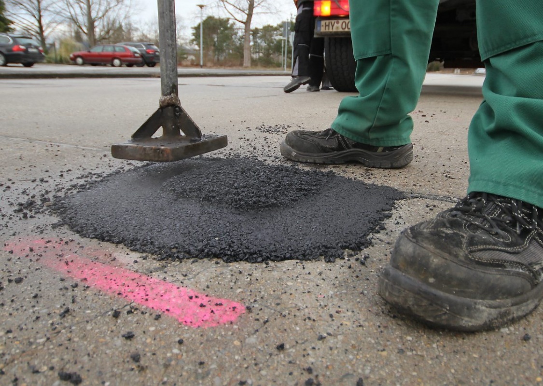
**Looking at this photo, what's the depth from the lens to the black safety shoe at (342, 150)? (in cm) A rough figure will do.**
The distance from the camera to the black safety shoe at (342, 150) is 135 centimetres.

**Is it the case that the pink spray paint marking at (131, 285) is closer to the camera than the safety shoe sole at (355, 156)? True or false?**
true

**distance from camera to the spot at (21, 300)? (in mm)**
The camera sees the spot at (21, 300) at a depth of 855 millimetres.

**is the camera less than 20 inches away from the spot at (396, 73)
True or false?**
false

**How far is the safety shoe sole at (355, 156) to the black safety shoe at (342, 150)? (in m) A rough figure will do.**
The distance of the safety shoe sole at (355, 156) from the black safety shoe at (342, 150) is about 0.03 metres.

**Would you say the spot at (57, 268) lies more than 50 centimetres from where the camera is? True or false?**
true

